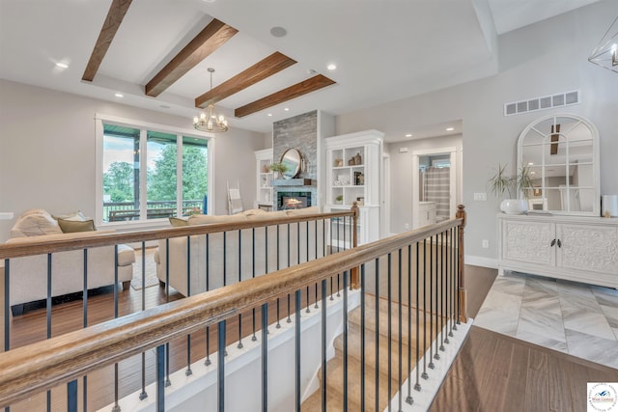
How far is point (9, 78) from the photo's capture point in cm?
409

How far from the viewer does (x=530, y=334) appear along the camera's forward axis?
219 centimetres

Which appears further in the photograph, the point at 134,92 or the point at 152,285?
the point at 134,92

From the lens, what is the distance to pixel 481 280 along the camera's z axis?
3.48 m

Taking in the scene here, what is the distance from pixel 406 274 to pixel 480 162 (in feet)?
6.78

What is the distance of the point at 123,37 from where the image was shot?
11.3 feet

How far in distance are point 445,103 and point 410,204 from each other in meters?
2.57

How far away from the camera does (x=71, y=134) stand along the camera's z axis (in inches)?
185

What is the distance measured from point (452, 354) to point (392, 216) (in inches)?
193

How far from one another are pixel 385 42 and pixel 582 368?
11.0 feet

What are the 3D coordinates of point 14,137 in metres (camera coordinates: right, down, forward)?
(-4.54, -1.05, 4.19)

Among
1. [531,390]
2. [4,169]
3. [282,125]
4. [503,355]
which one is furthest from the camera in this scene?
[282,125]

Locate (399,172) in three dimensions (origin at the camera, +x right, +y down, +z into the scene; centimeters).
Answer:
(218, -81, 656)

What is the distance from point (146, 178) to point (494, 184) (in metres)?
6.28

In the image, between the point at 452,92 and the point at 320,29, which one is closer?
the point at 320,29

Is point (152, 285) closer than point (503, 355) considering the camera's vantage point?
No

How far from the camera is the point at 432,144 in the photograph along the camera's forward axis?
606 cm

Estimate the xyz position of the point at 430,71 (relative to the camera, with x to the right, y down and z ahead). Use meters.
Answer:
(1.71, -1.90, 3.85)

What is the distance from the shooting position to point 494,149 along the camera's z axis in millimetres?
3961

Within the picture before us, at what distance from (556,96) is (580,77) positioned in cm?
28

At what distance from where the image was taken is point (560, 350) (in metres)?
1.97

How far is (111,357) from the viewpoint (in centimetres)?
49

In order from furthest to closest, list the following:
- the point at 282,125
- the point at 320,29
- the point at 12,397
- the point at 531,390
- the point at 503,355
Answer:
the point at 282,125 → the point at 320,29 → the point at 503,355 → the point at 531,390 → the point at 12,397
